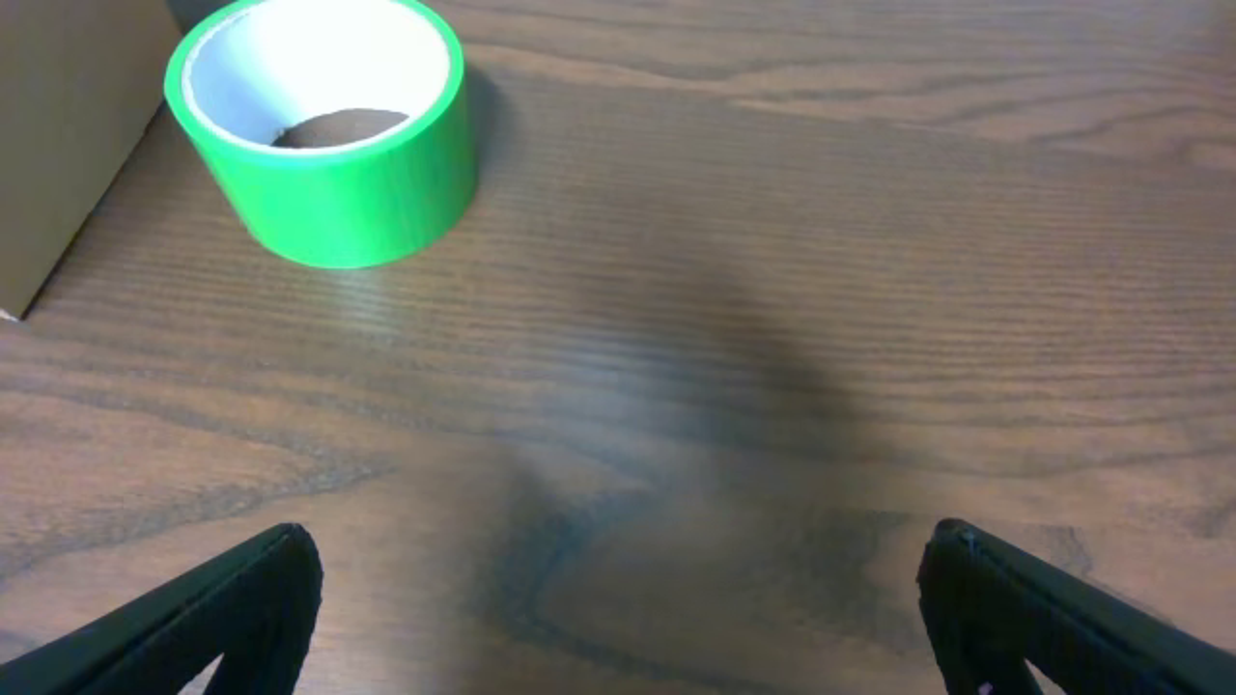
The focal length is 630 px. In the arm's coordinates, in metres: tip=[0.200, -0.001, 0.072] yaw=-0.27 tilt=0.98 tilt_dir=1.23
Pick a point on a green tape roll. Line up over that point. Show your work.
Green tape roll: pixel (284, 60)
Spot straight below the gripper: (581, 639)
Offset right in the picture ≈ -0.116 m
Offset up in the picture ≈ 0.188 m
Picture right, in the arm's axes = (cos(yaw), sin(yaw)) = (cos(-0.27), sin(-0.27)) = (0.964, -0.267)
Picture up, in the arm's axes = (-sin(yaw), cos(yaw)) = (0.267, 0.964)
Move = offset right × picture right + offset up × picture up = -0.116 × (0.964, -0.267) + 0.188 × (0.267, 0.964) = (-0.062, 0.212) m
New position = tip + move = (0.200, -0.001) + (-0.062, 0.212) = (0.138, 0.211) m
Length of the move = √((-0.062)² + 0.212²) = 0.221 m
Lined up already (within 0.02 m)? 0.221 ≥ 0.02, so no
